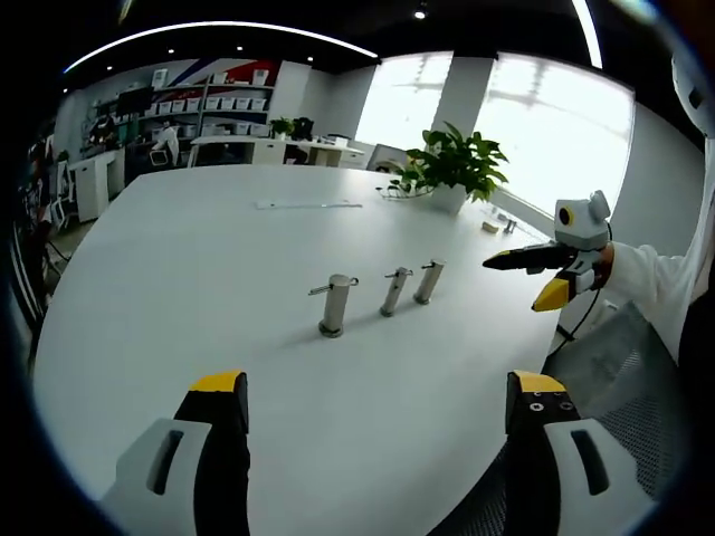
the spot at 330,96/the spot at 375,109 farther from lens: The spot at 330,96
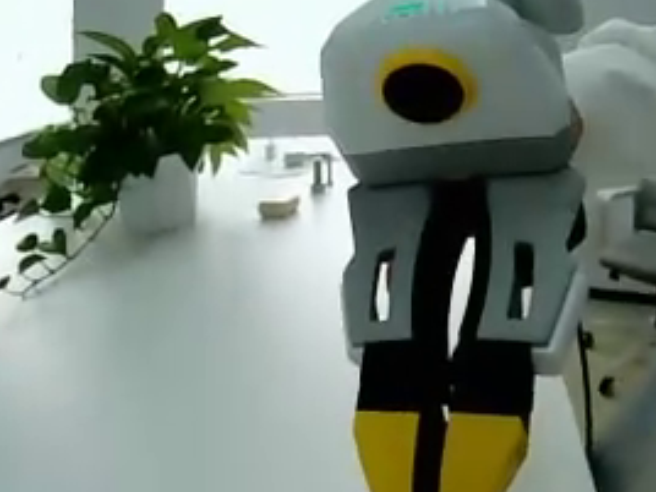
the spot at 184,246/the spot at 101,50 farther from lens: The spot at 101,50
